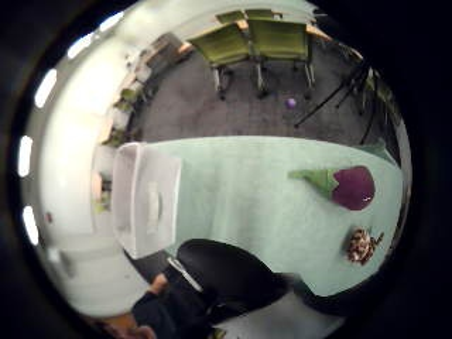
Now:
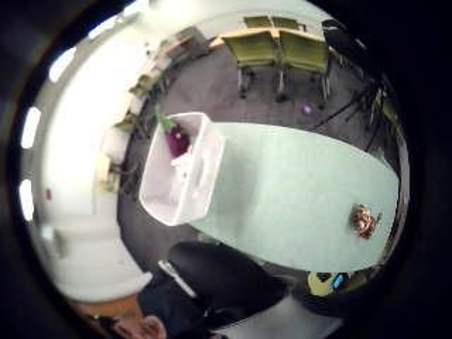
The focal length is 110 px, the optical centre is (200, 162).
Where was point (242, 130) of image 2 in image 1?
[199, 148]
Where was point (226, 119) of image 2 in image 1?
[208, 124]
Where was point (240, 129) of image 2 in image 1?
[198, 146]
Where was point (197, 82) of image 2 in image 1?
[177, 89]
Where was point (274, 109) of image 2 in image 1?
[256, 107]
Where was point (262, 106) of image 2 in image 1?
[243, 106]
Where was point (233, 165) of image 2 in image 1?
[192, 191]
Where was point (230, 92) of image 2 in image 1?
[209, 95]
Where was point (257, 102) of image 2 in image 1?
[238, 102]
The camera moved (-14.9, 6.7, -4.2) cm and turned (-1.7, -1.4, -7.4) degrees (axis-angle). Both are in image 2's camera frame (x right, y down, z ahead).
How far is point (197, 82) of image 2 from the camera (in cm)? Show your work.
Same point in image 1: (177, 89)
Lens distortion: too large to triangulate
Estimated depth: about 183.6 cm
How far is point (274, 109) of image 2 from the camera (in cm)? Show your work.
Same point in image 1: (256, 107)
Lens distortion: too large to triangulate
Estimated depth: about 102.9 cm
